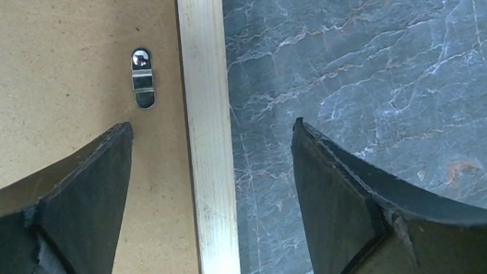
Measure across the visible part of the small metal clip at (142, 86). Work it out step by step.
Physical size ≈ 2.4 cm
Endpoints: (139, 48), (145, 108)
Size in the image = √((145 − 139)² + (108 − 48)²) = 60 px
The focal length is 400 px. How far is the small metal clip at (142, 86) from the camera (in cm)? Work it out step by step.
Distance = focal length × physical size ÷ size in the image = 400 × 2.4 ÷ 60 = 16.0 cm
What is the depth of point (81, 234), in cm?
9.0
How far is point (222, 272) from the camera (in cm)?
17.5
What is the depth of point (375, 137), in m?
0.185
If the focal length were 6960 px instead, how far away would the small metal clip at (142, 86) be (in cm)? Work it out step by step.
Distance = focal length × physical size ÷ size in the image = 6960 × 2.4 ÷ 60 = 278.4 cm
